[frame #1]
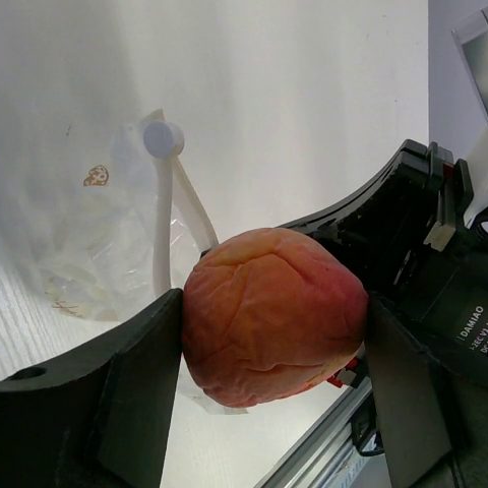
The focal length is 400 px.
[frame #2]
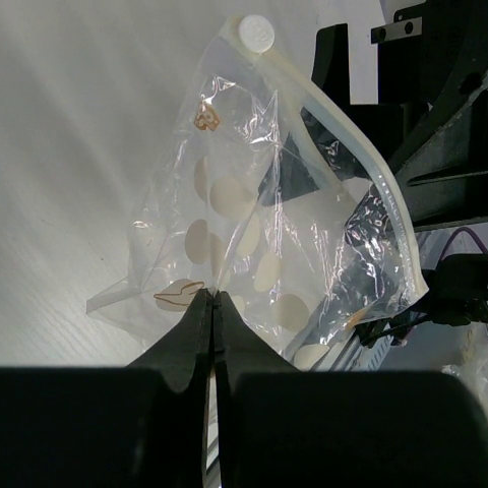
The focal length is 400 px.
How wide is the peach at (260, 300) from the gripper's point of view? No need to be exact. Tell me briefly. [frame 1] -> To fit around the peach at (260, 300), the fingers should spread 6 centimeters.
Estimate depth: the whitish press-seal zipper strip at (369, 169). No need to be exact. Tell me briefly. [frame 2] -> The range from the camera to the whitish press-seal zipper strip at (369, 169) is 18 centimeters.
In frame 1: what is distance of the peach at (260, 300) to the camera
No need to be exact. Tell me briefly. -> The peach at (260, 300) lies at roughly 12 centimeters from the camera.
